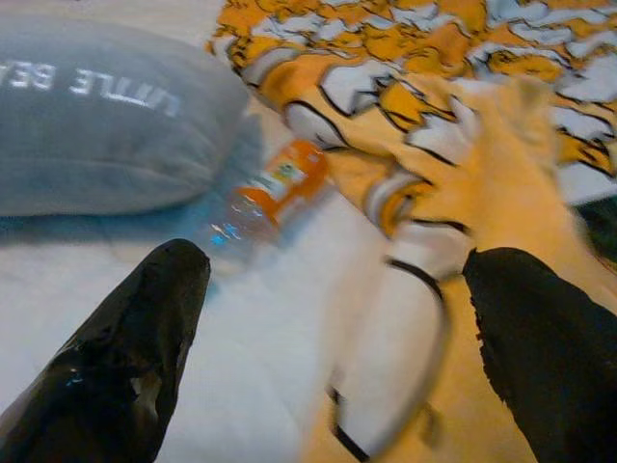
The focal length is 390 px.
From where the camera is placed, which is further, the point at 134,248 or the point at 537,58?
the point at 537,58

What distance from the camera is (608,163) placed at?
1.261 feet

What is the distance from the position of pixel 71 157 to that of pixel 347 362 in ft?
0.802

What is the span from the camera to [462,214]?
257 mm

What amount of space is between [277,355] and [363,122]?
24.2 cm

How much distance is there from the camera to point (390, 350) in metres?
0.231

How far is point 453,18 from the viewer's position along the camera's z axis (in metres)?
0.738

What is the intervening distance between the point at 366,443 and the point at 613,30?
836 millimetres

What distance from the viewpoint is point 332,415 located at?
0.243 metres

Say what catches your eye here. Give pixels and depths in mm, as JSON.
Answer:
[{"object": "orange label", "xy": [275, 188], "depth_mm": 336}]

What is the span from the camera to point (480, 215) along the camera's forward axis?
238 mm

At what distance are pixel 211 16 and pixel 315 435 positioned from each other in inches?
35.51

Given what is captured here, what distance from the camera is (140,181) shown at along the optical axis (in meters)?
0.288

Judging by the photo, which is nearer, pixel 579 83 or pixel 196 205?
pixel 196 205

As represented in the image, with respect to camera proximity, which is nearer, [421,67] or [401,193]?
[401,193]

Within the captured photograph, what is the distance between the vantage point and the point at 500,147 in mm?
240

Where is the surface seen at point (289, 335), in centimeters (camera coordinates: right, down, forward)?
(-1.3, 8.0, 29.2)

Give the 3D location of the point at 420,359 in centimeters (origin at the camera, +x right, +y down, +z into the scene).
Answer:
(6.3, 7.3, 21.7)
